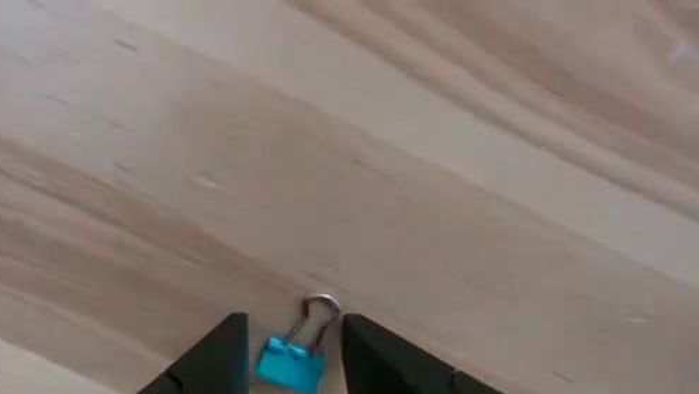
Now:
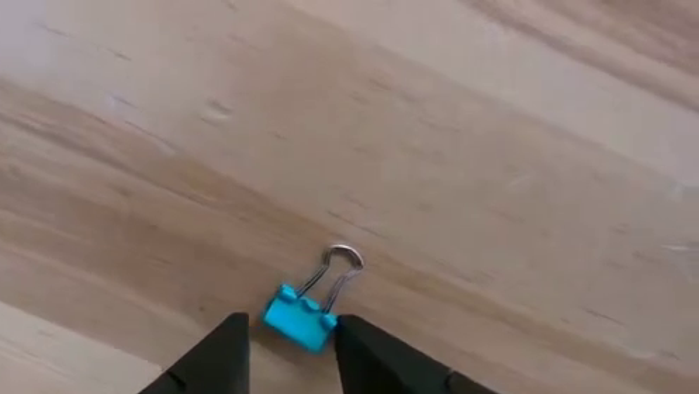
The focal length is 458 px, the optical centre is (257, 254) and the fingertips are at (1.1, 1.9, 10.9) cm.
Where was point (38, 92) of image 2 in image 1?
[42, 154]
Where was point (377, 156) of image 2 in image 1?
[352, 226]
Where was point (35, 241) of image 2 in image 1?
[36, 286]
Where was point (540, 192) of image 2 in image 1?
[503, 264]
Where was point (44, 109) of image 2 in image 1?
[48, 170]
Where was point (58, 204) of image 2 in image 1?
[58, 255]
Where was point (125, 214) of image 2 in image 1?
[120, 267]
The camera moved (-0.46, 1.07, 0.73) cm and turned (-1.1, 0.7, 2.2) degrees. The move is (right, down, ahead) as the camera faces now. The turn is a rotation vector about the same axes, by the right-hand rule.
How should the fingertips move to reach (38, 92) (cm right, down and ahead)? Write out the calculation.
In image 1: (42, 154)
Lens distortion: small
Without the rotation = (42, 154) rotated by (1.1, -0.7, -2.2) degrees = (30, 153)
Disparity in y = 153 - 92 = 61 px
Pixels from centre = 153 - 254 = -101 px
Depth = (focal length * move down - pixels from centre * move ahead) / disparity = (458 * 1.07 - (-101) * 0.73) / 61 = (490.06 - (-73.73)) / 61 = 563.79 / 61 = 9.2 cm
Right of the camera = (x - centre x) * depth / focal length = (38 - 257) * 9.2 / 458 = -4.4 cm
Down from the camera = (y - centre y) * depth / focal length = (92 - 254) * 9.2 / 458 = -3.3 cm
Offset = (right, down, depth) - fingertips = (-4.4, -3.3, 9.2) - (1.1, 1.9, 10.9) = (-5.5, -5.2, -1.7) cm
Would closing now pinch that exact spot? no
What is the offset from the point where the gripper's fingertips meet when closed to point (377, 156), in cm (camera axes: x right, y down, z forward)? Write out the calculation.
In image 1: (352, 226)
Lens distortion: small
Without the rotation = (352, 226) rotated by (1.1, -0.7, -2.2) degrees = (345, 214)
Disparity in y = 214 - 156 = 58 px
Pixels from centre = 214 - 254 = -40 px
Depth = (focal length * move down - pixels from centre * move ahead) / disparity = (458 * 1.07 - (-40) * 0.73) / 58 = (490.06 - (-29.2)) / 58 = 519.26 / 58 = 9.0 cm
Right of the camera = (x - centre x) * depth / focal length = (377 - 257) * 9.0 / 458 = 2.4 cm
Down from the camera = (y - centre y) * depth / focal length = (156 - 254) * 9.0 / 458 = -1.9 cm
Offset = (right, down, depth) - fingertips = (2.4, -1.9, 9.0) - (1.1, 1.9, 10.9) = (1.3, -3.8, -1.9) cm
Would closing now pinch that exact spot? no
